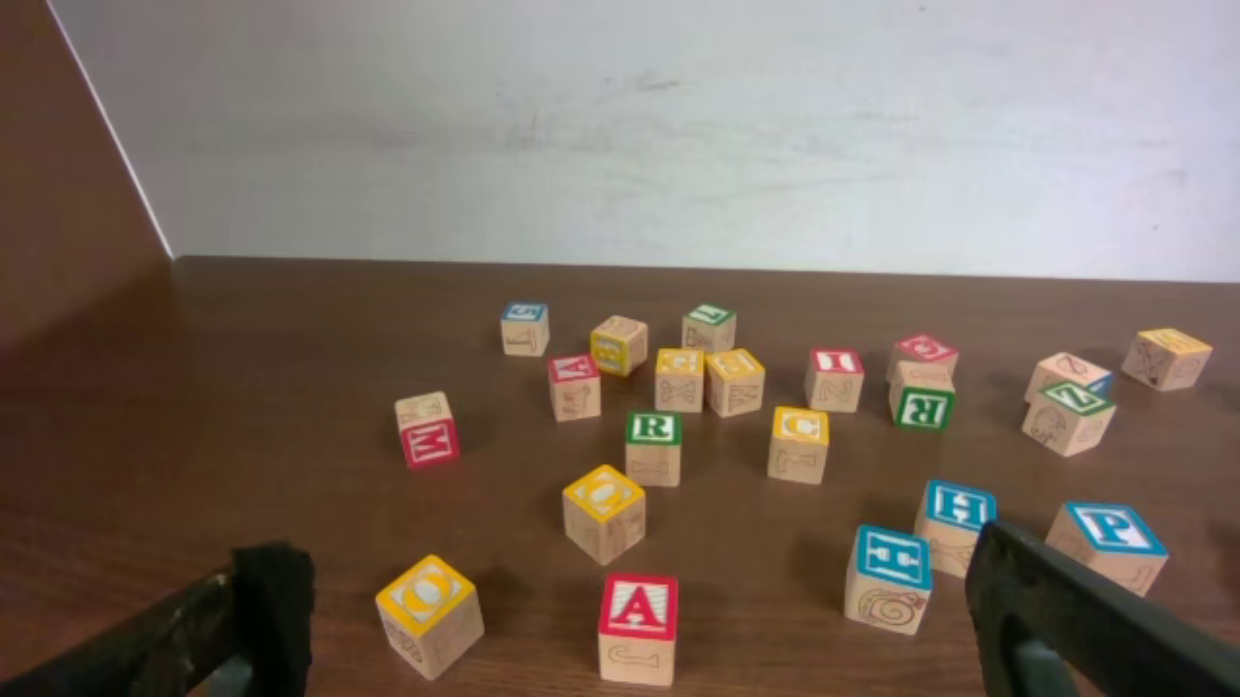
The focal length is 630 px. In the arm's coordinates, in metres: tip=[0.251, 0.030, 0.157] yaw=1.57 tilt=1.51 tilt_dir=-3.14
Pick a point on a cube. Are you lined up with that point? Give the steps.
Cube: at (888, 587)
Where the gripper would land if lowered vertically: below the picture
Offset right in the picture ≈ 0.111 m
Offset up in the picture ≈ 0.112 m
Picture right, in the arm's axes = (cos(yaw), sin(yaw)) = (cos(1.57), sin(1.57)) = (0.001, 1.000)
Picture up, in the arm's axes = (-sin(yaw), cos(yaw)) = (-1.000, 0.001)
Move = offset right × picture right + offset up × picture up = 0.111 × (0.001, 1.000) + 0.112 × (-1.000, 0.001) = (-0.112, 0.111) m
Target = tip + move = (0.251, 0.030) + (-0.112, 0.111) = (0.139, 0.141) m
Length of the move = √((-0.112)² + 0.111²) = 0.158 m
Lined up (within 0.02 m)? 0.158 ≥ 0.02, so no
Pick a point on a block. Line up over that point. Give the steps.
Block: at (429, 601)
Where the gripper would land if lowered vertically: below the picture
Offset right in the picture ≈ -0.079 m
Offset up in the picture ≈ 0.104 m
Picture right, in the arm's axes = (cos(yaw), sin(yaw)) = (cos(1.57), sin(1.57)) = (0.001, 1.000)
Picture up, in the arm's axes = (-sin(yaw), cos(yaw)) = (-1.000, 0.001)
Move = offset right × picture right + offset up × picture up = -0.079 × (0.001, 1.000) + 0.104 × (-1.000, 0.001) = (-0.104, -0.079) m
Target = tip + move = (0.251, 0.030) + (-0.104, -0.079) = (0.147, -0.049) m
Length of the move = √((-0.104)² + (-0.079)²) = 0.131 m
Already lined up (within 0.02 m)? 0.131 ≥ 0.02, so no
